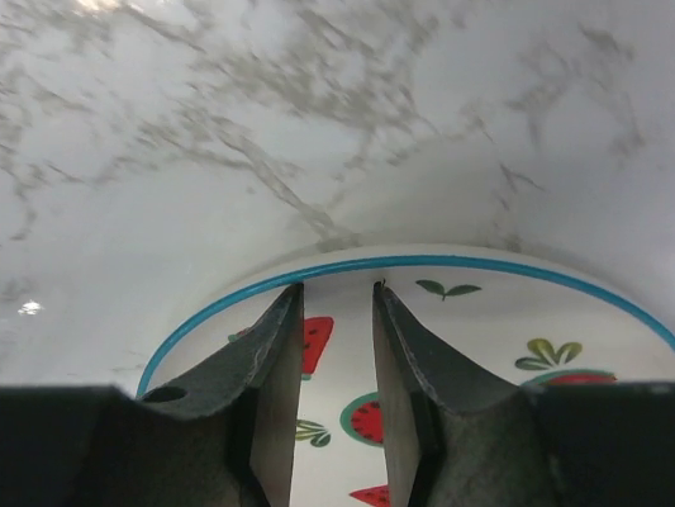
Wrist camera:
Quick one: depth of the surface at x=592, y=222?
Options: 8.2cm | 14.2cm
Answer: 14.2cm
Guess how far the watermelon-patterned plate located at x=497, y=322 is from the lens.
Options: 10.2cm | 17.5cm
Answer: 17.5cm
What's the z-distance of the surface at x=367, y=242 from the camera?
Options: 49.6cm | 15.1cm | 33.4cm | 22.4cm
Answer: 15.1cm
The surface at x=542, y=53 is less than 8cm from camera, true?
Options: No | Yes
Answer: No
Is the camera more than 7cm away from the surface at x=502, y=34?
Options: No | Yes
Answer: Yes
